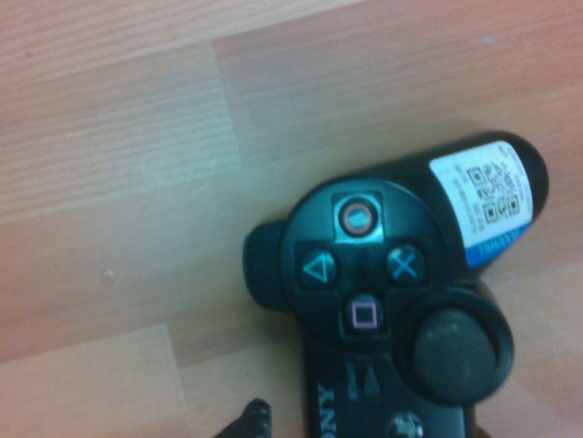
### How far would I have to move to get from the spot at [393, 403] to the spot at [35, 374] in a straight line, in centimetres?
12

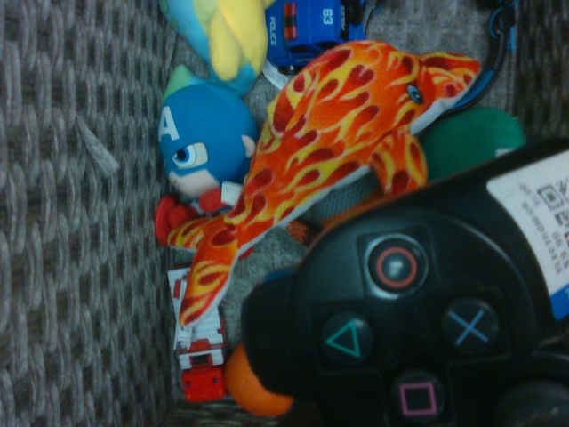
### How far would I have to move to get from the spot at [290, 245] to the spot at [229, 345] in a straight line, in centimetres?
12

